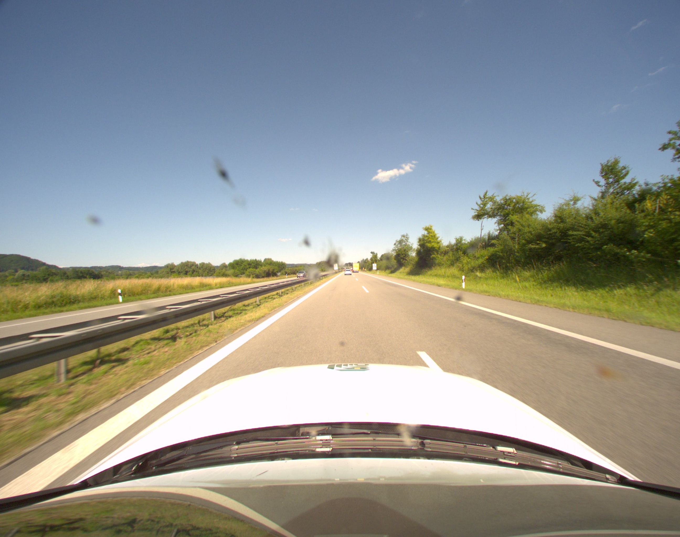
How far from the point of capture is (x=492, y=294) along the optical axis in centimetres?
1348

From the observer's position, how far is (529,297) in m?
11.2

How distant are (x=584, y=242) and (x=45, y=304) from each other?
3171cm

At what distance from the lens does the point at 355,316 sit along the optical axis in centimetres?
816

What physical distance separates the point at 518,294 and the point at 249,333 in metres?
12.5

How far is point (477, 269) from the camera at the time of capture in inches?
924

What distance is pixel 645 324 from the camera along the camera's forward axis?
6.46 meters

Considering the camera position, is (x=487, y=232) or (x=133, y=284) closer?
(x=133, y=284)

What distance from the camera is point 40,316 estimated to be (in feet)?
41.4

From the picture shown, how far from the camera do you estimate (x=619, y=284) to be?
34.3 ft

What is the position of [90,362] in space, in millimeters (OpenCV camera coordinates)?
(-4236, 1567, 4238)

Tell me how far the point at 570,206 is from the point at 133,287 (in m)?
35.2

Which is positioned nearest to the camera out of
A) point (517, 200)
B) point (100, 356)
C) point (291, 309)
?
point (100, 356)

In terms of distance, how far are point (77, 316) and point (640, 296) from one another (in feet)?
76.2

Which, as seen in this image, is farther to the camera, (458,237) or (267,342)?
(458,237)

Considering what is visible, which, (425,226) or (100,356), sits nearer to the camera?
(100,356)

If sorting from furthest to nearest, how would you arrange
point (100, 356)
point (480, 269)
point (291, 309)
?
point (480, 269) → point (291, 309) → point (100, 356)

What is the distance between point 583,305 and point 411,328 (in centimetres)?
721

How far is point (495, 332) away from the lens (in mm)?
5800

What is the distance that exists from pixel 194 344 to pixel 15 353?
2.58m

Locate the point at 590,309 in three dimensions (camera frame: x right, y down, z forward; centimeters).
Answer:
(806, 136, 835)

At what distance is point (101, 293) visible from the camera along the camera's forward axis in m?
21.8

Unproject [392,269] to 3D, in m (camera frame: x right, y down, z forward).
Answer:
(12.66, 0.53, 68.00)
